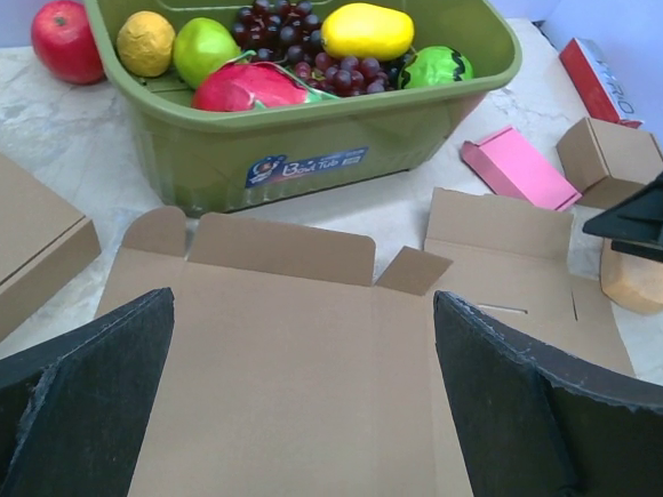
If the red apple at (63, 42) and the red dragon fruit at (241, 86) traded places, would the red apple at (63, 42) then be on the left or right of the red dragon fruit at (241, 86) in the photo?
right
Suppose someone pokes the red apple at (63, 42) so it slides left in the picture; does it go toward the centre or away from the centre of the frame?
away from the centre
Would shoving the green apple at (206, 46) leftward bring it closer to the middle of the picture?
no
If a robot sorting these two by position mixed up its rule and ordered them right-to-left instead of left-to-right, which comes first, the yellow mango-shaped fruit at (360, 29) or the green apple at (206, 46)?
the yellow mango-shaped fruit
Picture this frame reflected across its horizontal center line. On which side of the red dragon fruit at (241, 86), right or left, does the yellow mango-shaped fruit at (360, 29) land?
right
